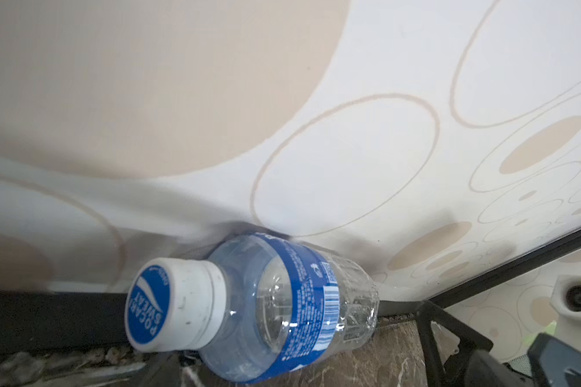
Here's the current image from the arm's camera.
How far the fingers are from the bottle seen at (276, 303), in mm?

35

